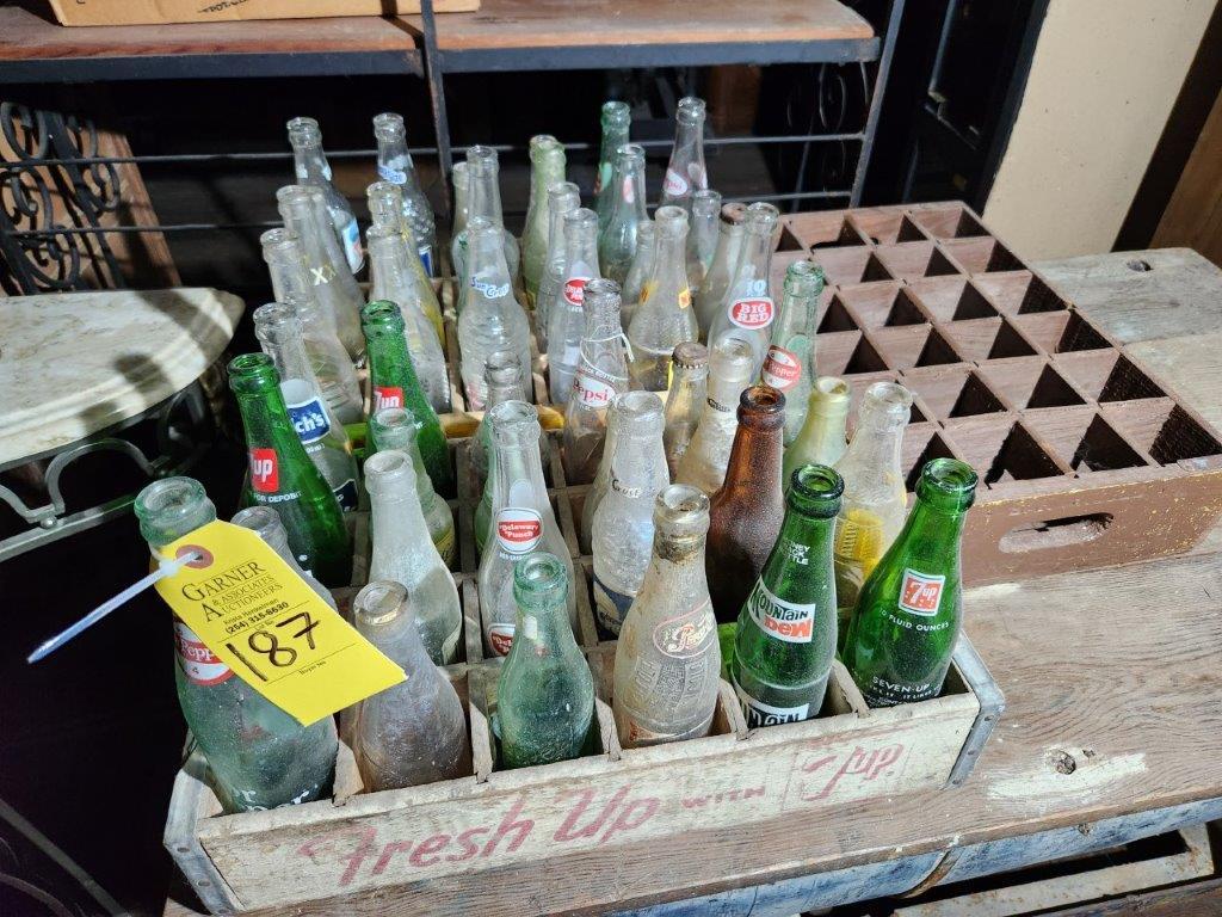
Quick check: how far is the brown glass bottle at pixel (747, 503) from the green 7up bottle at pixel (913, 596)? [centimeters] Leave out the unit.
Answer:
13.1
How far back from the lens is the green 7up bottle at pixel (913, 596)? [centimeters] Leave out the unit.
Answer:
72.1
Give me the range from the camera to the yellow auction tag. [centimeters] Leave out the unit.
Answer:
59.0
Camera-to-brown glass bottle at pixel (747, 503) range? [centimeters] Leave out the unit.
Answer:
77.4
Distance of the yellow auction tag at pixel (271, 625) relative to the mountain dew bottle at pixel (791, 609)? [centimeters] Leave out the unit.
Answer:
32.0
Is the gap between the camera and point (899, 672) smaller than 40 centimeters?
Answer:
no
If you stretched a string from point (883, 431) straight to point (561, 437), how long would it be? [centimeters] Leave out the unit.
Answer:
31.8
